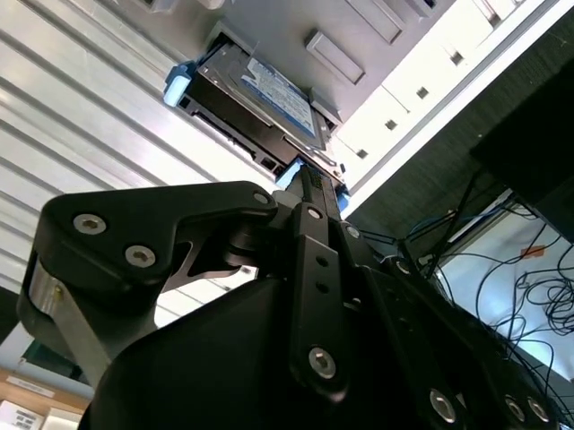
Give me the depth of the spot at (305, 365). Around 6.4 centimetres
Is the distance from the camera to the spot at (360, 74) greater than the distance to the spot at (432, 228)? Nope
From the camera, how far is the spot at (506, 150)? Around 111.8 centimetres
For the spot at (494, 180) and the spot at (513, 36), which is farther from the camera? The spot at (494, 180)
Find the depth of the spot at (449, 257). Around 130.9 centimetres
